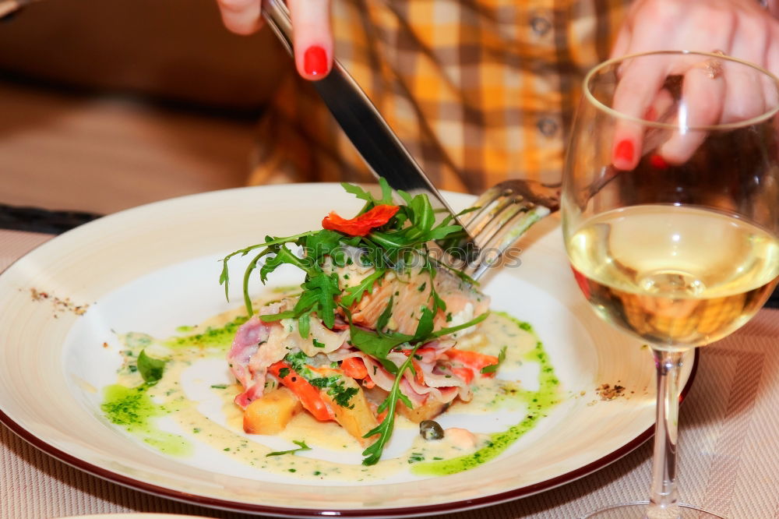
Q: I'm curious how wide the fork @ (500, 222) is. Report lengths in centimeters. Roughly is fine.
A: around 3 centimeters
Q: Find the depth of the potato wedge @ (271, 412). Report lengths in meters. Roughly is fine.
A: around 0.60 meters
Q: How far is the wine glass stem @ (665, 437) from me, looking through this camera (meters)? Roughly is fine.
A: around 0.51 meters
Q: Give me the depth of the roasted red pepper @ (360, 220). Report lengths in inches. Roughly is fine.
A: around 24 inches
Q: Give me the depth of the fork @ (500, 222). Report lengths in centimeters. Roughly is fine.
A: around 69 centimeters
